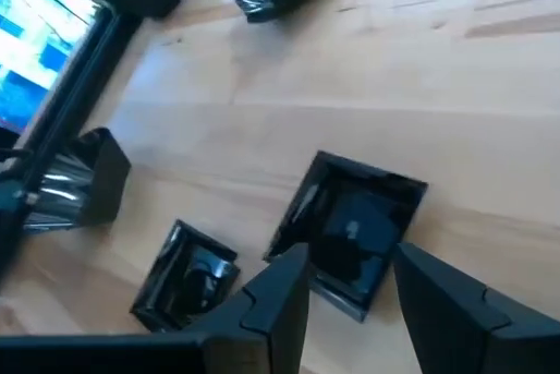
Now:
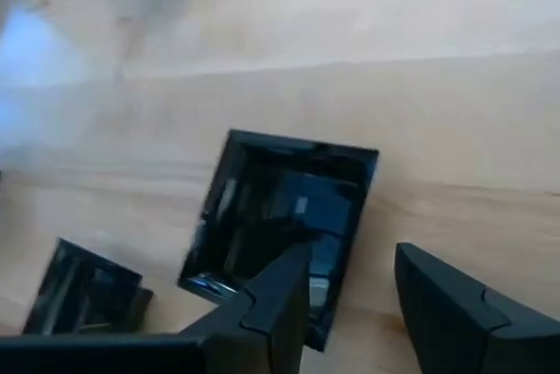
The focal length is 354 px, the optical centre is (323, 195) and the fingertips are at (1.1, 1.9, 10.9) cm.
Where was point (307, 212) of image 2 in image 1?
[368, 222]
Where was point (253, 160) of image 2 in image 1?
[333, 175]
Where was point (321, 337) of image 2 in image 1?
[361, 314]
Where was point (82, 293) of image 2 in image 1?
[187, 264]
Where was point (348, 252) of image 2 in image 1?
[391, 255]
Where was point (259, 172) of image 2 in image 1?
[337, 187]
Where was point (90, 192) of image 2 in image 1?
[202, 188]
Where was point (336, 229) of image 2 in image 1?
[387, 237]
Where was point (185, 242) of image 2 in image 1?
[271, 234]
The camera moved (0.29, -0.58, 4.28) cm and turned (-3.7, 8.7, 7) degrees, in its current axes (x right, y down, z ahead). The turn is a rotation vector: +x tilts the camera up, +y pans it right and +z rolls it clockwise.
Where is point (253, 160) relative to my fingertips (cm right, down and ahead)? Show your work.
Match in image 1: (333, 175)
Lens distortion: small
Corrected for the turn = (333, 175) rotated by (3.7, -8.7, -7) degrees = (275, 154)
Disparity in x = 275 − 253 = 22 px
Pixels from centre = 275 − 323 = -48 px
Depth = (focal length × move right − pixels from centre × move ahead) ÷ disparity = (354 × 0.29 − (-48) × 4.28) ÷ 22 = (102.66 − (-205.44)) ÷ 22 = 308.1 ÷ 22 = 14.0 cm
Right of the camera = (x − centre x) × depth ÷ focal length = (253 − 323) × 14.0 ÷ 354 = -2.8 cm
Down from the camera = (y − centre y) × depth ÷ focal length = (160 − 195) × 14.0 ÷ 354 = -1.4 cm
From the fingertips = (right, down, depth) − fingertips = (-2.8, -1.4, 14.0) − (1.1, 1.9, 10.9) = (-3.9, -3.3, 3.1) cm
Would the fingertips close on that exact spot? no
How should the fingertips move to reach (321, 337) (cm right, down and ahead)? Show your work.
Match in image 1: (361, 314)
Lens distortion: small
Corrected for the turn = (361, 314) rotated by (3.7, -8.7, -7) degrees = (319, 286)
Disparity in y = 286 − 337 = -51 px
Pixels from centre = 286 − 195 = 91 px
Depth = (focal length × move down − pixels from centre × move ahead) ÷ disparity = (354 × (-0.58) − 91 × 4.28) ÷ (-51) = (-205.32 − 389.48) ÷ (-51) = -594.8 ÷ (-51) = 11.7 cm
Right of the camera = (x − centre x) × depth ÷ focal length = (321 − 323) × 11.7 ÷ 354 = -0.1 cm
Down from the camera = (y − centre y) × depth ÷ focal length = (337 − 195) × 11.7 ÷ 354 = 4.7 cm
From the fingertips = (right, down, depth) − fingertips = (-0.1, 4.7, 11.7) − (1.1, 1.9, 10.9) = (-1.2, 2.8, 0.8) cm
Would the fingertips close on that exact spot? no
